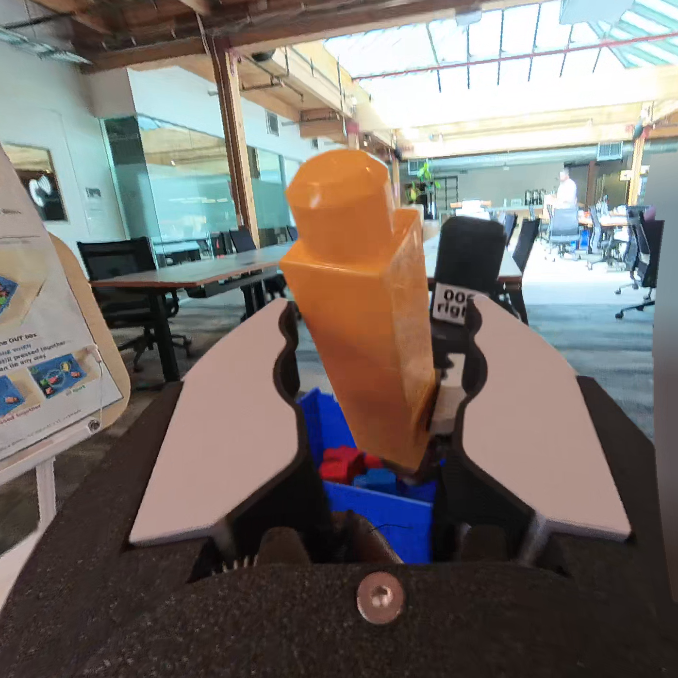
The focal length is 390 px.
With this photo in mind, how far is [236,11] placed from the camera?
13.555 feet

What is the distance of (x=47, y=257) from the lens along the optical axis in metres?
0.460

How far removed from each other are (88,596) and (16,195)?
1.720ft

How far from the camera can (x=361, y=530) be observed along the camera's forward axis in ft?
0.535

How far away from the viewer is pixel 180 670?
0.156ft

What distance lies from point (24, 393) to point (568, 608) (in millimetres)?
492

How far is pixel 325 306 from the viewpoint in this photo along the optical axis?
11.6 centimetres

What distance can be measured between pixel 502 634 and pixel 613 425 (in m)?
0.048

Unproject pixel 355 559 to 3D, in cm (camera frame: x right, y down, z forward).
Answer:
(0.8, 8.3, 15.1)

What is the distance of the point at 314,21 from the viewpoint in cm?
389.7

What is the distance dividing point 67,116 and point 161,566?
6252 mm

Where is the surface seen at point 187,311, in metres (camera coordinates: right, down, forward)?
(-1.852, -0.361, 5.187)

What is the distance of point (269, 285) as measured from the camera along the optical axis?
12.906 ft

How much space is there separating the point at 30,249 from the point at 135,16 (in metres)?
5.652

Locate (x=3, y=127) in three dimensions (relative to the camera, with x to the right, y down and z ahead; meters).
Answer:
(-3.297, -2.127, 4.266)

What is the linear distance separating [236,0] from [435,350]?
5.372 metres

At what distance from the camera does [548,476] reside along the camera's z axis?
0.066 meters

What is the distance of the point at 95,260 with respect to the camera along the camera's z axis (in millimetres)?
2964
